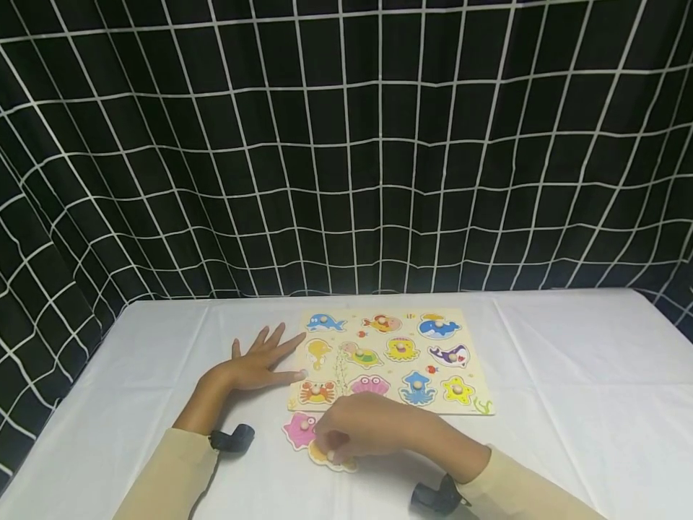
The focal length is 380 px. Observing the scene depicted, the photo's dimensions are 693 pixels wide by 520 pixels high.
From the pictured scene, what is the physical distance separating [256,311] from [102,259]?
11.96 inches

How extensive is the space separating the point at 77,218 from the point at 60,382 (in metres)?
0.296

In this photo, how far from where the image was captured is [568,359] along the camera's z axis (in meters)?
0.610

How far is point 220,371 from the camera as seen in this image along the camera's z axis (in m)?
0.519

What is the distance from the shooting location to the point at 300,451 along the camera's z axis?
500 millimetres

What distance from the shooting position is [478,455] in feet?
1.297

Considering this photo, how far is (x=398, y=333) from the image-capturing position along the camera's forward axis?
2.161ft

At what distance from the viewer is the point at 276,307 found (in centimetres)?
72.7

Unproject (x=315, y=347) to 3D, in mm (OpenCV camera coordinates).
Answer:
(-53, 166, 641)

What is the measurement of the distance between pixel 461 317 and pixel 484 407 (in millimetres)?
187

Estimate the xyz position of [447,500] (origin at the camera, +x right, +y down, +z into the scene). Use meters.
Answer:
(0.109, 0.288, 0.412)

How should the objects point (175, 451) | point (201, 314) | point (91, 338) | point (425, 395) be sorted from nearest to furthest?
1. point (175, 451)
2. point (425, 395)
3. point (91, 338)
4. point (201, 314)

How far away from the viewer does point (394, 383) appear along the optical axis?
1.895 feet

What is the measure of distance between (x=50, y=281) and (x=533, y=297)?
0.809 m

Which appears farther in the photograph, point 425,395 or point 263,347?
point 263,347

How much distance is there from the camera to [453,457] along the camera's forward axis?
0.396 meters

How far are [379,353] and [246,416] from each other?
23.3cm

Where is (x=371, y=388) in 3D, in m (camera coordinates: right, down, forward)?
(0.037, 0.218, 0.579)

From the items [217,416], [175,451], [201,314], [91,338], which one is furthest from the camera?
[201,314]

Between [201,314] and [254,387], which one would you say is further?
[201,314]

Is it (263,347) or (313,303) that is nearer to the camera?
(263,347)

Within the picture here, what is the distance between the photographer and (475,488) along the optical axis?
38.0 cm

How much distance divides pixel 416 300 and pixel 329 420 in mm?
343
